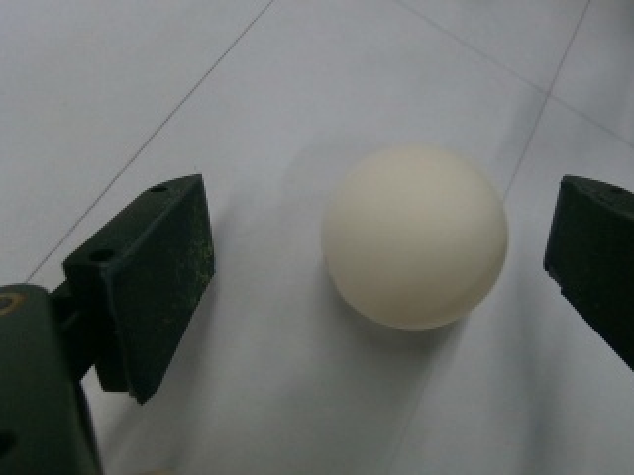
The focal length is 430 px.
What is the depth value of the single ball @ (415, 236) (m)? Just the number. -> 0.076
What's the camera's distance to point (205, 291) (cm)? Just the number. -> 10.5
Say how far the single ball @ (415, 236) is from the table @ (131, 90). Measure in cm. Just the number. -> 8.9
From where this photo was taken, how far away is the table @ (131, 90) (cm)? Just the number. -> 11.9
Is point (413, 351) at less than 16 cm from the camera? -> yes
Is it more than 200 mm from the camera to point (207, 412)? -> no
